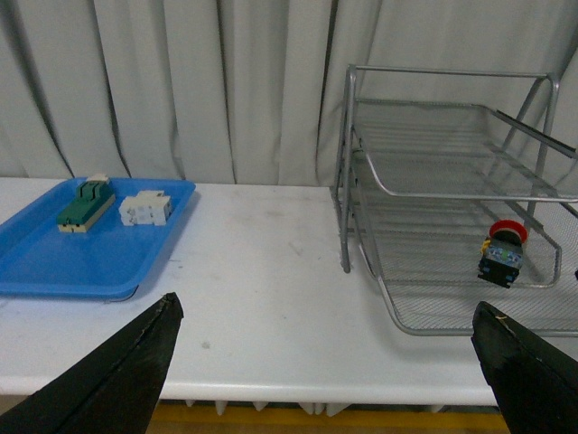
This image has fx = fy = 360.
Distance, the spot at pixel (113, 408) to the button @ (502, 255), in mm? 396
The spot at pixel (112, 405) — depth, in mm? 70
Depth of the button @ (502, 255) from the viewer, in mm? 372
Determine whether the spot at pixel (471, 108) is positioned at a distance of less than 1000 millimeters from the camera. Reply YES or NO. YES
Would you say the spot at pixel (134, 13) sits under 1000 millimeters away from the camera? Reply YES or NO. YES
Estimate how far from the lens the spot at pixel (282, 365) is. Measure in mm. 390
Range to the spot at pixel (384, 384), in mm? 373
What's the distance to the spot at pixel (232, 344) from the camera position, in mm? 411
